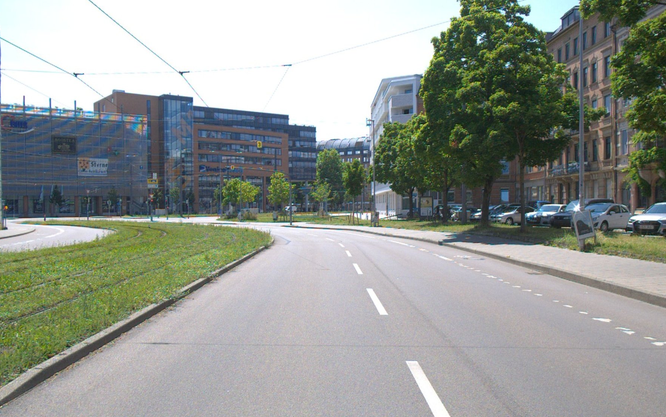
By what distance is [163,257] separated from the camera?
1860 centimetres

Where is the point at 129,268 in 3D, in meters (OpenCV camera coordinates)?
(-5.04, 1.41, 14.98)

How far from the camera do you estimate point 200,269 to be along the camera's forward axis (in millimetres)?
14217

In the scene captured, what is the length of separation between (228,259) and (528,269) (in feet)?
27.7

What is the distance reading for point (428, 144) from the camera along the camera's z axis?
1288 inches

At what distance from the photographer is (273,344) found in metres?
7.12

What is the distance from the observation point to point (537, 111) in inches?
1035

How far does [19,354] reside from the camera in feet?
19.5

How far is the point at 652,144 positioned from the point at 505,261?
110 ft

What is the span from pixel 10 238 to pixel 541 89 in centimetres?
2970

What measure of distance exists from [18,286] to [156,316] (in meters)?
4.36

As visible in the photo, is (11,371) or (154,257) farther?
(154,257)

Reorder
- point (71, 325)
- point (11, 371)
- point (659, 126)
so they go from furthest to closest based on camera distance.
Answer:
point (659, 126) > point (71, 325) > point (11, 371)

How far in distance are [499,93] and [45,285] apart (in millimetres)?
21740

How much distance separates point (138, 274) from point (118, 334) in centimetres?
681

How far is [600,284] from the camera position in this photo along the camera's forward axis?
1318 centimetres

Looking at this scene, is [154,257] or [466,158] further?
[466,158]

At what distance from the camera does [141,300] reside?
30.6 ft

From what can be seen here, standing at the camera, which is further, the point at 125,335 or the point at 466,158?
the point at 466,158

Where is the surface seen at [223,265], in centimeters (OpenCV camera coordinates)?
(-269, 133, 1487)

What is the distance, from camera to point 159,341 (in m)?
7.16

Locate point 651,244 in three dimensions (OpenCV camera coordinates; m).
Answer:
(10.48, 1.12, 19.97)

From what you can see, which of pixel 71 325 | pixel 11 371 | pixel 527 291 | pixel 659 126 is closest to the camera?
pixel 11 371
